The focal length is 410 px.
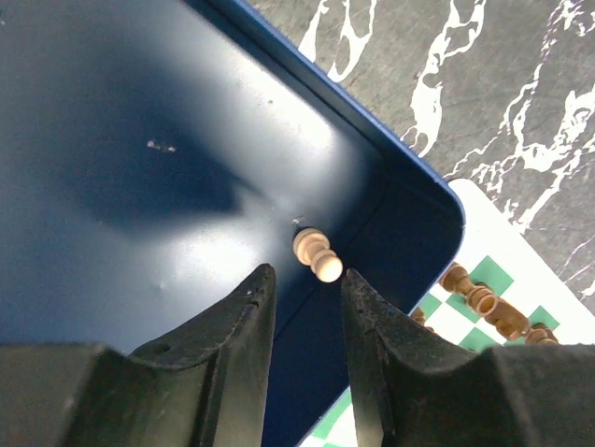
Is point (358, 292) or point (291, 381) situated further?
point (291, 381)

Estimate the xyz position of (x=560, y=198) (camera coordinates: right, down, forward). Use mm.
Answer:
(154, -15, 229)

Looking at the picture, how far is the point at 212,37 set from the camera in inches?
5.47

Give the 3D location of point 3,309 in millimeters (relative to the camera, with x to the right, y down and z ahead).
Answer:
(-111, 32, 155)

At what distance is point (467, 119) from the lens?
18.7 centimetres

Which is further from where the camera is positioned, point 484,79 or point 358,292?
point 484,79

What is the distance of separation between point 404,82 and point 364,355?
125 millimetres

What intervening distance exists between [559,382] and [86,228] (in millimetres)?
157

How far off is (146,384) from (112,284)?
0.437ft

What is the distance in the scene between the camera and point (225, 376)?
0.070 metres

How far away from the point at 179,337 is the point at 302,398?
9.6 centimetres

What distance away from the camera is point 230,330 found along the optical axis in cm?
8.6

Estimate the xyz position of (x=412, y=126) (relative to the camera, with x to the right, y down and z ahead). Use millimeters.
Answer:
(52, -43, 179)

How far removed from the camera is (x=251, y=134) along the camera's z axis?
15.7 centimetres

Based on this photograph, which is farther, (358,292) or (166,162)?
(166,162)

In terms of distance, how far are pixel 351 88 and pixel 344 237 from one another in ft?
0.216

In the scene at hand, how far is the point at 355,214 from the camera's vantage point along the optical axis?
0.185 metres

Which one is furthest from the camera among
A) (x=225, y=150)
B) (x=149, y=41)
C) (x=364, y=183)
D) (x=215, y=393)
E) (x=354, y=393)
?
(x=364, y=183)

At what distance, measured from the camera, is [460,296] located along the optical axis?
23.2 cm

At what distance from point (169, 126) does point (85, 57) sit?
0.033m

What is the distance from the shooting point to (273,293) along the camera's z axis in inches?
5.59

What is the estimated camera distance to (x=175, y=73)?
14.0cm

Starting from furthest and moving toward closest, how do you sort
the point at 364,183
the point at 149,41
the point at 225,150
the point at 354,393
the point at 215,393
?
1. the point at 364,183
2. the point at 225,150
3. the point at 149,41
4. the point at 354,393
5. the point at 215,393
